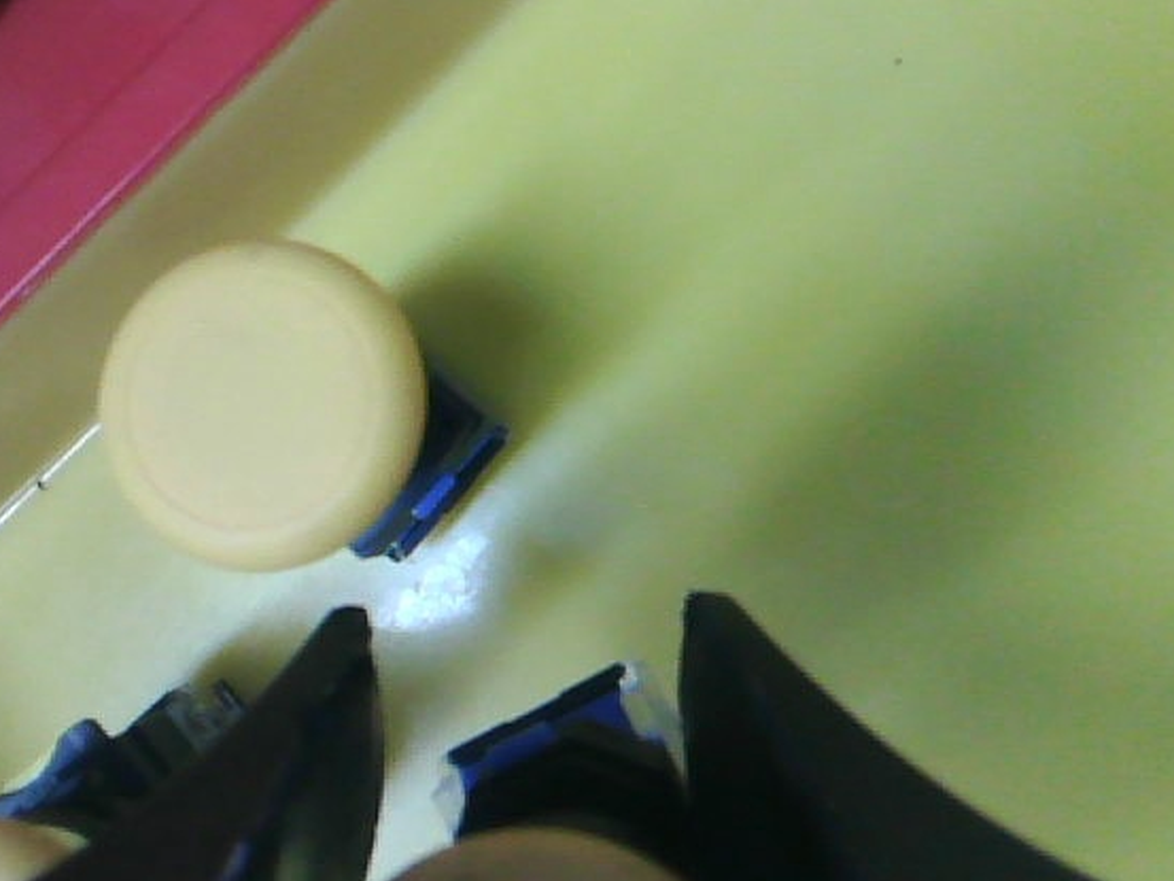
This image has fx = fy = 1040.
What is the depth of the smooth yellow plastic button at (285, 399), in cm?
12.2
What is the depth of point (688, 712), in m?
0.110
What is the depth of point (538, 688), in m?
0.192
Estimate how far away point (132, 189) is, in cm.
17.6
